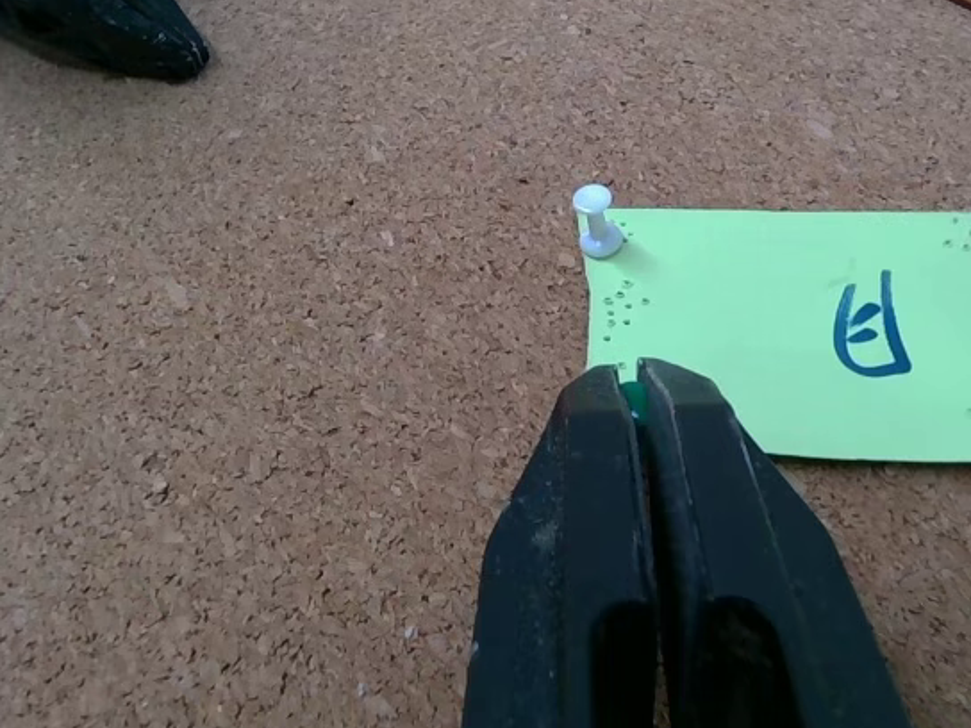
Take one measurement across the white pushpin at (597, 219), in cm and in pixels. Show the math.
True span ≈ 1.4 cm
Endpoints: (592, 183), (604, 257)
Apparent span = sqrt((604 - 592)^2 + (257 - 183)^2) = 75 px
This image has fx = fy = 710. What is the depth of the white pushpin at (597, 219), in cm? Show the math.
Distance from the camera = focal length * true span / apparent span = 710 * 1.4 / 75 = 13.3 cm
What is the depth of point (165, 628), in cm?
9.8
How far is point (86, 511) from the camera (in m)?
0.11
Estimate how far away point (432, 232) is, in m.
0.14
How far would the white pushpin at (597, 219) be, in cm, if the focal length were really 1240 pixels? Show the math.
Distance from the camera = focal length * true span / apparent span = 1240 * 1.4 / 75 = 23.1 cm
